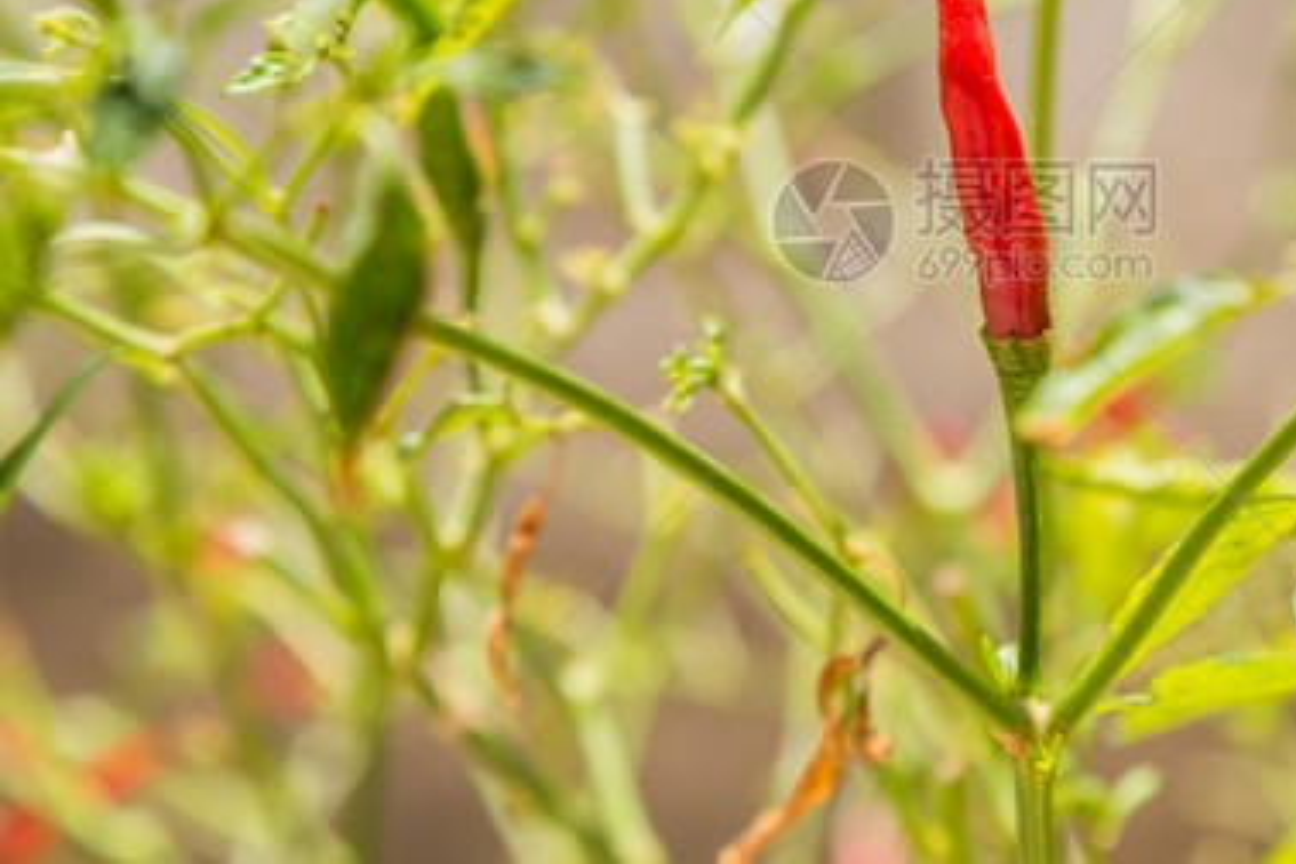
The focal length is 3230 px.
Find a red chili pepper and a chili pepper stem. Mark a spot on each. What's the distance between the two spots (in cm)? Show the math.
Red chili pepper: pixel (985, 149), depth ≈ 31.0 cm
Chili pepper stem: pixel (1030, 495), depth ≈ 30.8 cm
Gap in the image plane ≈ 3.3 cm
Depth gap = 31.0 - 30.8 = 0.2 cm
Straight-line distance = √(gap in the image plane² + depth gap²) = √(3.3² + 0.2²) = 3.3 cm
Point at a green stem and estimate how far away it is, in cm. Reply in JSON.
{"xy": [745, 505], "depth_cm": 29.1}
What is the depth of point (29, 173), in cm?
28.2
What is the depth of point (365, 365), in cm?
25.8
